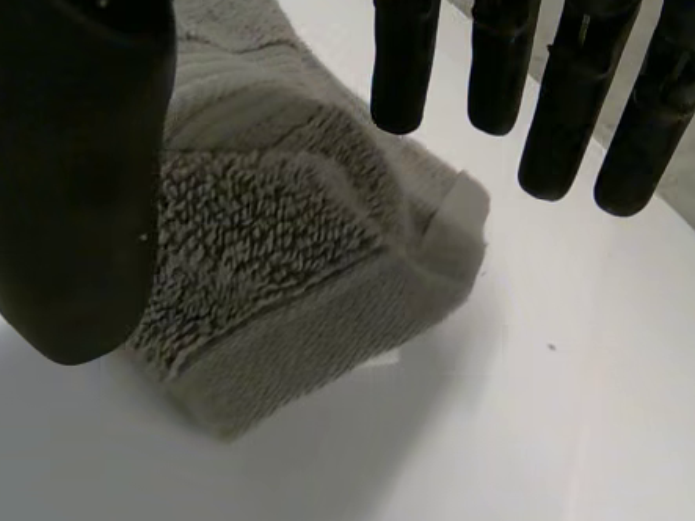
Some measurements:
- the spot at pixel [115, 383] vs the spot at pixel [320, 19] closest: the spot at pixel [115, 383]
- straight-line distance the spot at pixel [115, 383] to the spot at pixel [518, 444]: 0.13 metres
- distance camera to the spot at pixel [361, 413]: 0.17 metres
